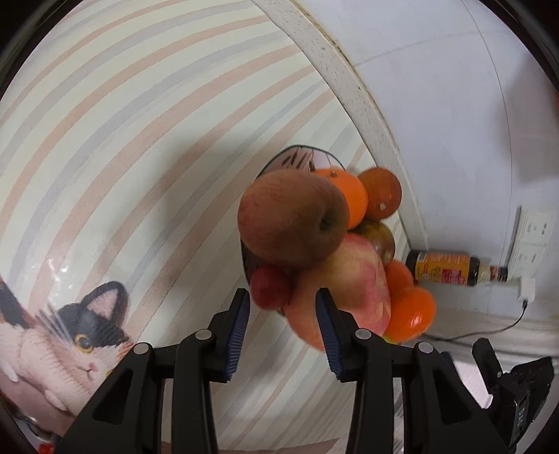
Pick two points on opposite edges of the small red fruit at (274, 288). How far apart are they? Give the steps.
Actual span ≈ 3.0 cm
Edges: (249, 283), (292, 293)
Span in the image = sqrt((292 - 249)^2 + (293 - 283)^2) = 44 px
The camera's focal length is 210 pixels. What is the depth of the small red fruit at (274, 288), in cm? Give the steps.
Depth = focal length * actual span / span in the image = 210 * 3.0 / 44 = 14.3 cm
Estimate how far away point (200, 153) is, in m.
0.149
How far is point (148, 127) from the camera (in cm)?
12.0
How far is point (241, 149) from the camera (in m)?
0.171
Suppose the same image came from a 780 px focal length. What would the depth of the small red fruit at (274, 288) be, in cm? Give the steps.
Depth = focal length * actual span / span in the image = 780 * 3.0 / 44 = 53.2 cm
